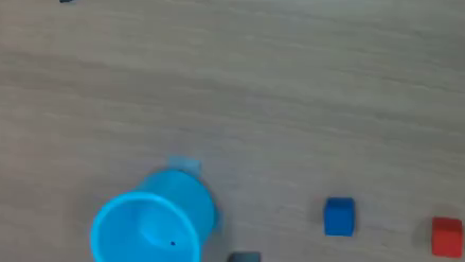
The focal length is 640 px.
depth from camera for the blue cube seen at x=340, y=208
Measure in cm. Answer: 58.8 centimeters, roughly.
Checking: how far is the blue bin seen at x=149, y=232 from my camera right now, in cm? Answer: Approximately 63.9 centimeters.
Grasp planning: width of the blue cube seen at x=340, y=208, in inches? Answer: Maybe 1.1 inches.
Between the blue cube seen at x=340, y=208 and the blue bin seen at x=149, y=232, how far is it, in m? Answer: 0.195 meters or so.
